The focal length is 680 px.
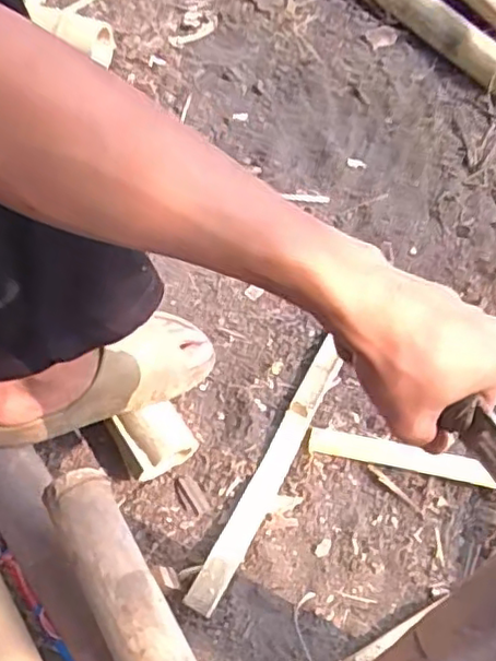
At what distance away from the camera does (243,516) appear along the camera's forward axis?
711 mm

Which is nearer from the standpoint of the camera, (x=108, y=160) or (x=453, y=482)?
(x=108, y=160)

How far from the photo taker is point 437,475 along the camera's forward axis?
75.3cm

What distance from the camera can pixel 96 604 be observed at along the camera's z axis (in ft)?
1.725

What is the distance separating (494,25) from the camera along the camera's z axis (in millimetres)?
1215

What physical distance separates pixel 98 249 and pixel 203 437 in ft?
0.996

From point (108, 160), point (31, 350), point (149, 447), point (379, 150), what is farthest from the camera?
point (379, 150)

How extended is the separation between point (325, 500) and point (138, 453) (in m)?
0.213

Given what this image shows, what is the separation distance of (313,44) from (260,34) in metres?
0.085

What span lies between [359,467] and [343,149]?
50.7 centimetres

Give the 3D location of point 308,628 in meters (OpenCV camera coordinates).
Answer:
(0.063, 0.307, 0.663)

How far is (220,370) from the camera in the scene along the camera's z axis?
0.830 meters

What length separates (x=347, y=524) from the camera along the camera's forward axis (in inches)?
28.76

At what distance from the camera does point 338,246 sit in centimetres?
38.1

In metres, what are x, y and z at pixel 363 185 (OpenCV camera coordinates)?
(0.161, -0.196, 1.017)

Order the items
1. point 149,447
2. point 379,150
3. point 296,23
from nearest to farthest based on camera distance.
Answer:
1. point 149,447
2. point 379,150
3. point 296,23

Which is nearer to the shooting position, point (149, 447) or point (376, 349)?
point (376, 349)

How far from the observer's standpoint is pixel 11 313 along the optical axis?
54.6 centimetres

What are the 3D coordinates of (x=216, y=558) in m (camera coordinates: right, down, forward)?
(-0.032, 0.235, 0.672)

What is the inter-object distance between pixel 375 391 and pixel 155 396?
1.179ft

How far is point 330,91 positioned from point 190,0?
0.954ft

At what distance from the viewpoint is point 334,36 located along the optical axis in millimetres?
1157

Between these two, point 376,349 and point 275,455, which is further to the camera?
point 275,455
